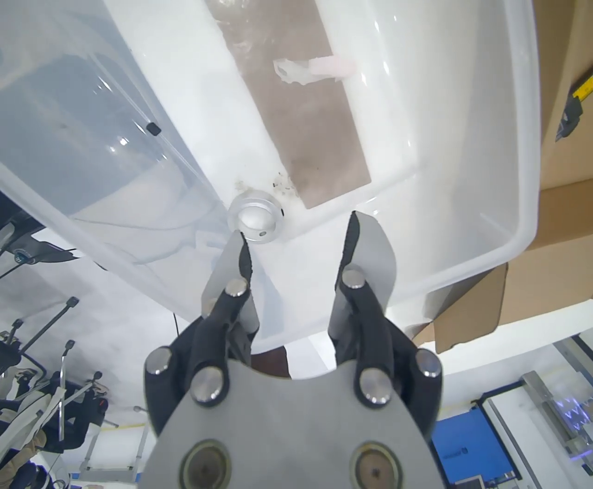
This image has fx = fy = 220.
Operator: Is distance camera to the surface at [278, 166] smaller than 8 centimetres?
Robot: no
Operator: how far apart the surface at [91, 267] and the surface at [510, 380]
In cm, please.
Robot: approximately 486 centimetres
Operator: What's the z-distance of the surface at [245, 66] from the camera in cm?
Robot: approximately 14 centimetres
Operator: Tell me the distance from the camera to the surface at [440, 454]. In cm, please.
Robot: approximately 277 centimetres
